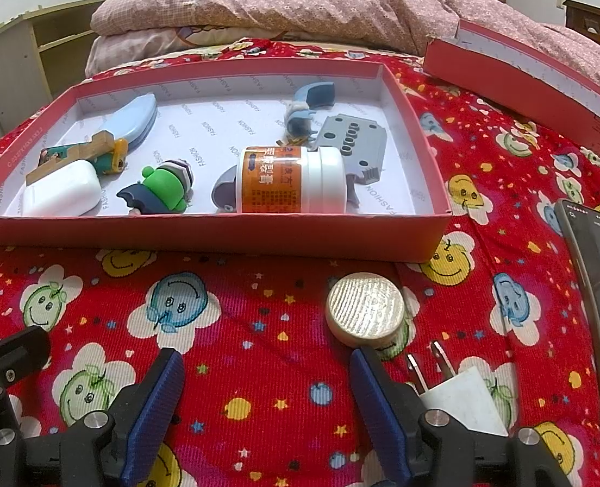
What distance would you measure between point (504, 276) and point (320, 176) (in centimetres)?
10.3

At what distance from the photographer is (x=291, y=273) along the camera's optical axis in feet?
0.479

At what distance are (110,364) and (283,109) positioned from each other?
0.680 ft

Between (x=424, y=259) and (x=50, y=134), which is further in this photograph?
(x=50, y=134)

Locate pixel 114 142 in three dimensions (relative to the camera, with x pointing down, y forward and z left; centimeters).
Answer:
(-6.8, 18.5, 11.7)

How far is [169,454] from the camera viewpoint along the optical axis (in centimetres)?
9.4

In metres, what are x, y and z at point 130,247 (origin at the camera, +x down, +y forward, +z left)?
(0.001, 0.148, 0.082)

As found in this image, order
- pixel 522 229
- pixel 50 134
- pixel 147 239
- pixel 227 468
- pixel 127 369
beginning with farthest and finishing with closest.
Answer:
pixel 50 134 → pixel 522 229 → pixel 147 239 → pixel 127 369 → pixel 227 468

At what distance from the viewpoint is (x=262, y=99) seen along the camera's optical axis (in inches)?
9.98

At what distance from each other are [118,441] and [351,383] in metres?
0.080

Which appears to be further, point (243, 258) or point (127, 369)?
point (243, 258)

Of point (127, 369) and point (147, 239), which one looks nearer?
point (127, 369)

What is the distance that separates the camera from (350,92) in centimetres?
25.1

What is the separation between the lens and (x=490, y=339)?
0.406ft

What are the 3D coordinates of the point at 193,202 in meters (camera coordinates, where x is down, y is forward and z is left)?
(-0.023, 0.172, 0.057)

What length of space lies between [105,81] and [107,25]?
24.26 inches

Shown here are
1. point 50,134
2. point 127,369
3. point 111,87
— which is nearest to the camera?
point 127,369

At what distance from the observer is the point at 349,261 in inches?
5.95

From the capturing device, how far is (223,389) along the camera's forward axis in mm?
112

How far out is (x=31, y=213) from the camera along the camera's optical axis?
14.3 centimetres

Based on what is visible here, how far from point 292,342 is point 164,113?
21.5 centimetres

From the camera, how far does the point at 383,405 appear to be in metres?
0.082

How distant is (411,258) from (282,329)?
6.7 centimetres
